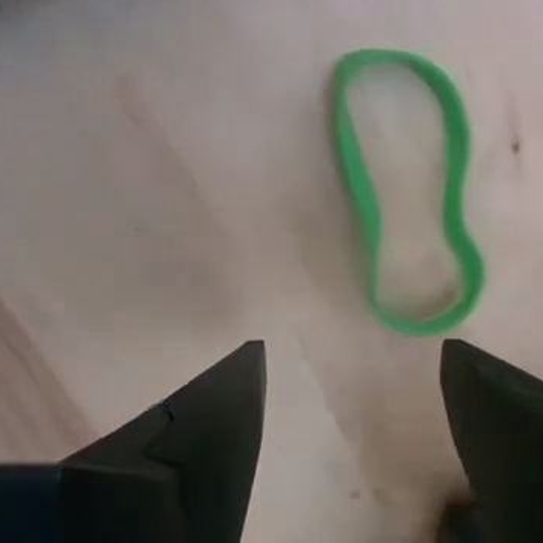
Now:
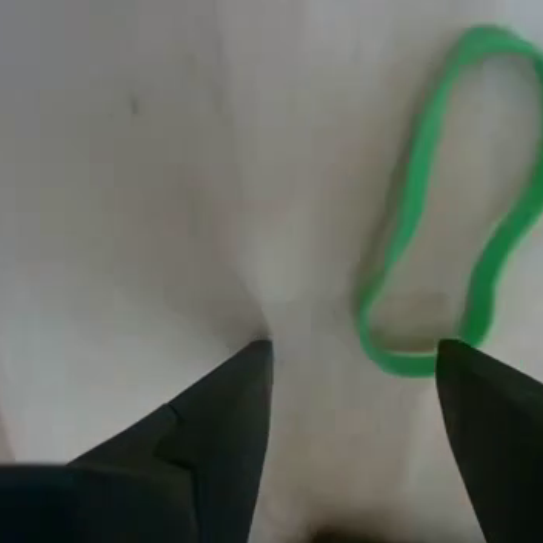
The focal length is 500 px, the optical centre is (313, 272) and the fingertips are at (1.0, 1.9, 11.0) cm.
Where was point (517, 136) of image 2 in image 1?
[419, 119]
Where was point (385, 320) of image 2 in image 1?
[399, 294]
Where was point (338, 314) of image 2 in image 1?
[358, 306]
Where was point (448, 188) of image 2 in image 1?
[388, 174]
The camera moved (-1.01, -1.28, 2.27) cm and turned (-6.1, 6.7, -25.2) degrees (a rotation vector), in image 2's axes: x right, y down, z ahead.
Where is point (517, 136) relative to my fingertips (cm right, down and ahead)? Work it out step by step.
Same point in image 1: (419, 119)
Lens distortion: small
With the camera's turn undone = (419, 119) rotated by (6.1, -6.7, 25.2) degrees = (430, 114)
Parallax in x = 430 - 517 = -87 px
Pixels from centre = 430 - 313 = 117 px
Depth = (focal length * move right - pixels from centre * move ahead) / parallax = (500 * (-1.01) - 117 * 2.27) / (-87) = (-505 - 265.59) / (-87) = -770.59 / (-87) = 8.9 cm
Right of the camera = (x - centre x) * depth / focal length = (517 - 313) * 8.9 / 500 = 3.6 cm
Down from the camera = (y - centre y) * depth / focal length = (136 - 272) * 8.9 / 500 = -2.4 cm
Offset = (right, down, depth) - fingertips = (3.6, -2.4, 8.9) - (1.0, 1.9, 11.0) = (2.6, -4.3, -2.1) cm
Between the fingers? no
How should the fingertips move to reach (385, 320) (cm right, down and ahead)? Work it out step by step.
Same point in image 1: (399, 294)
Lens distortion: small
With the camera's turn undone = (399, 294) rotated by (6.1, -6.7, 25.2) degrees = (336, 264)
Parallax in y = 264 - 320 = -56 px
Pixels from centre = 264 - 272 = -8 px
Depth = (focal length * move down - pixels from centre * move ahead) / parallax = (500 * (-1.28) - (-8) * 2.27) / (-56) = (-640 - (-18.16)) / (-56) = -621.84 / (-56) = 11.1 cm
Right of the camera = (x - centre x) * depth / focal length = (385 - 313) * 11.1 / 500 = 1.6 cm
Down from the camera = (y - centre y) * depth / focal length = (320 - 272) * 11.1 / 500 = 1.1 cm
Offset = (right, down, depth) - fingertips = (1.6, 1.1, 11.1) - (1.0, 1.9, 11.0) = (0.6, -0.8, 0.1) cm
Between the fingers? yes
